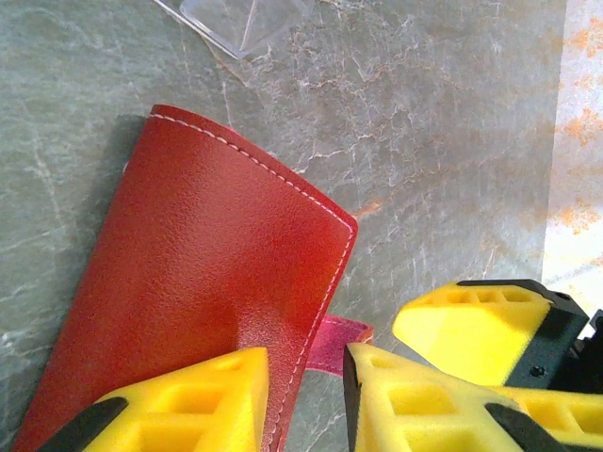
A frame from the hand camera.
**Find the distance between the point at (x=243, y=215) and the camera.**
The point at (x=243, y=215) is at a depth of 86mm.

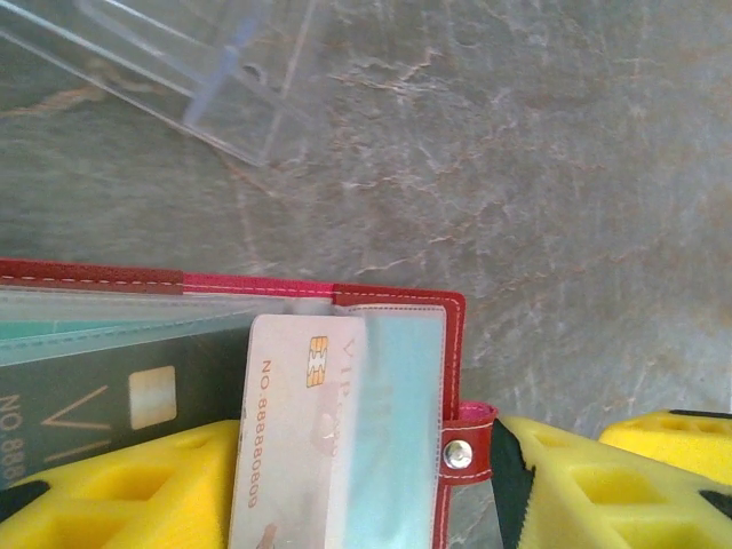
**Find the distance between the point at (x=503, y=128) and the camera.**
The point at (x=503, y=128) is at a depth of 188mm.

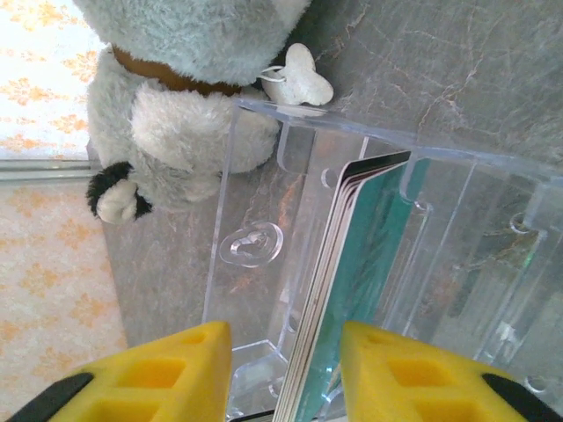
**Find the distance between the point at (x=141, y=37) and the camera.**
The point at (x=141, y=37) is at a depth of 163mm.

